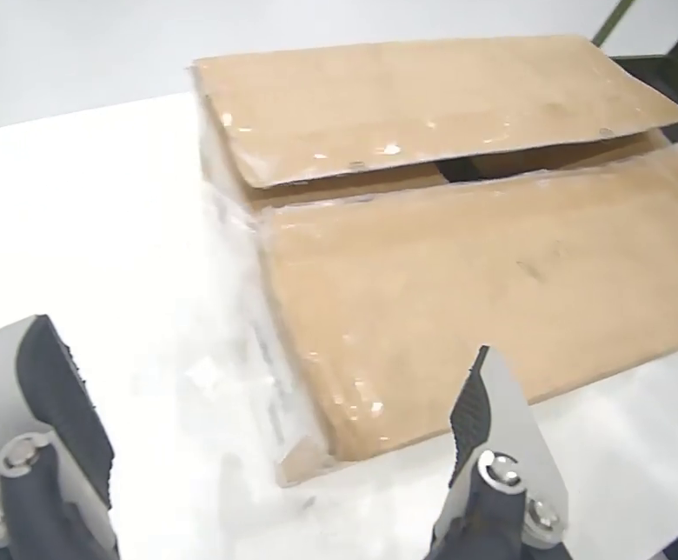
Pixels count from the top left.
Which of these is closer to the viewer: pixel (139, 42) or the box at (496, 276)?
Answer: the box at (496, 276)
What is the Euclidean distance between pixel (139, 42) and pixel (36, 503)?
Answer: 1820 mm
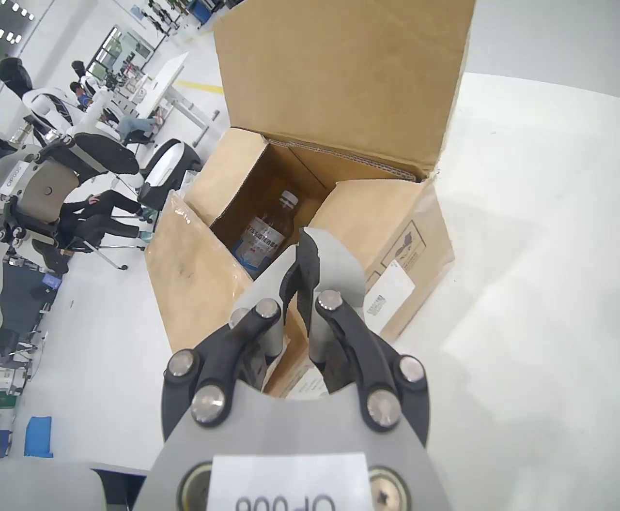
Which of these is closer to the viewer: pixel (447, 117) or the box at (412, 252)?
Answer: pixel (447, 117)
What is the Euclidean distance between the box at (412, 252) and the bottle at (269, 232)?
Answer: 235 mm
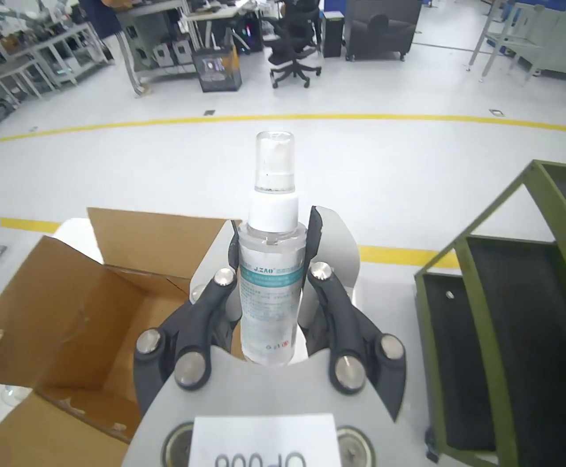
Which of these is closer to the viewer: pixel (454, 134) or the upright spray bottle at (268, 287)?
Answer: the upright spray bottle at (268, 287)
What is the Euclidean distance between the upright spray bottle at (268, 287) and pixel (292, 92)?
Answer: 2862 mm
